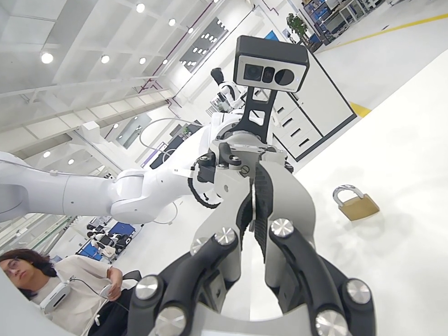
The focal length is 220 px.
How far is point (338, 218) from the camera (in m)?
0.350
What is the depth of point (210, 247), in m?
0.085
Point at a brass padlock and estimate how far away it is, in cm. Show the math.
Pixel: (356, 205)
Edge pixels: (343, 213), (363, 193)
Size in the image = √((363 − 343)² + (213 − 193)²) = 28 px
Physical size ≈ 4.0 cm
Depth = focal length × physical size / size in the image = 220 × 4.0 / 28 = 31.4 cm
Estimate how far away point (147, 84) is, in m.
5.953
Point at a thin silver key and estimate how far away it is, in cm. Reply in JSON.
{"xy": [253, 201], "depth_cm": 11.4}
